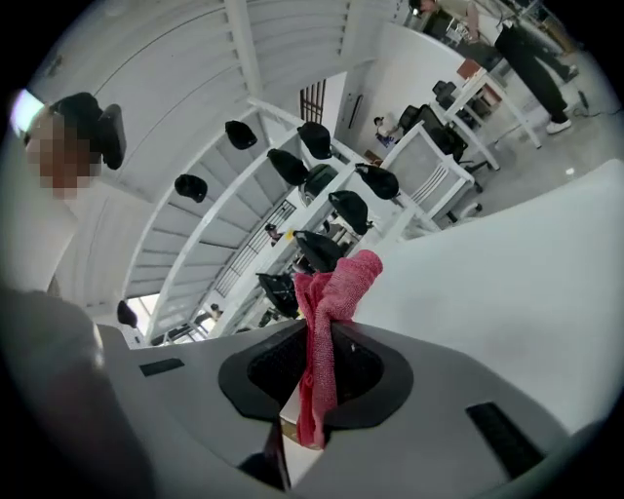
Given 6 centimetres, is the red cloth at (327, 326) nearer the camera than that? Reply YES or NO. NO
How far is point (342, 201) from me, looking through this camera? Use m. about 0.642 metres
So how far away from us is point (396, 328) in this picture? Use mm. about 236 millimetres
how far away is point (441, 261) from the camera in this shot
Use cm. about 24.8 centimetres
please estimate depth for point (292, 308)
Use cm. about 63.4 centimetres
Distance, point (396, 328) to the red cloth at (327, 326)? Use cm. about 22.0 centimetres
